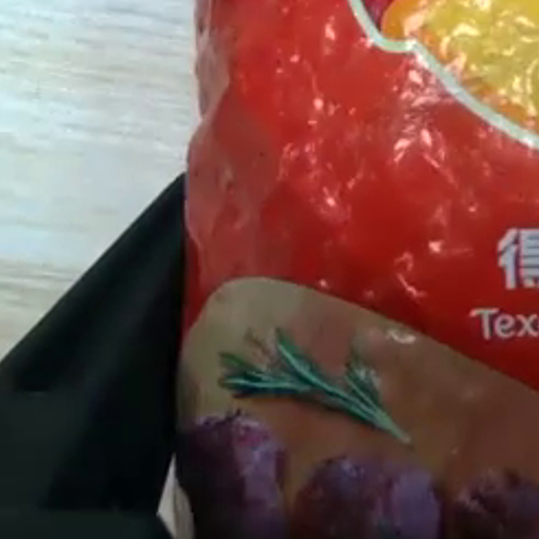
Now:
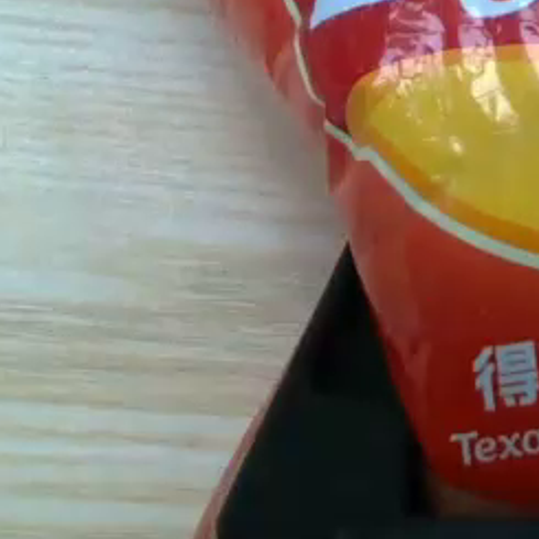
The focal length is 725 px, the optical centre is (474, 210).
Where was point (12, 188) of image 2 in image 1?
[44, 140]
